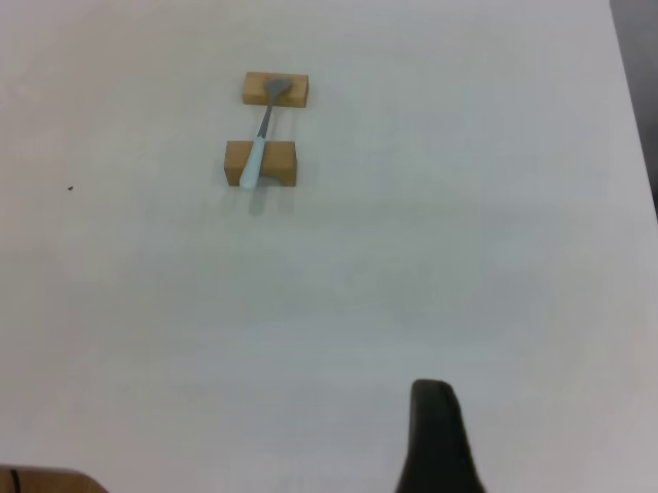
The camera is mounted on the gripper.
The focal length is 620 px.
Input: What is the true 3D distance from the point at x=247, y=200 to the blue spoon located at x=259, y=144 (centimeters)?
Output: About 5.0 cm apart.
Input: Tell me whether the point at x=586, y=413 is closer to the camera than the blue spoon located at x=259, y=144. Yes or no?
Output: Yes
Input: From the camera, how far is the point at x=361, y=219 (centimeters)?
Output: Roughly 53.9 cm from the viewpoint.
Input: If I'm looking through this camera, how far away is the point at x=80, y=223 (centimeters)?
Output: 53.6 cm from the camera.
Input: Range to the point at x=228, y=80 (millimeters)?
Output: Somewhere near 614 mm.
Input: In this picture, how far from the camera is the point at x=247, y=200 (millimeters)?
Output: 547 mm from the camera.
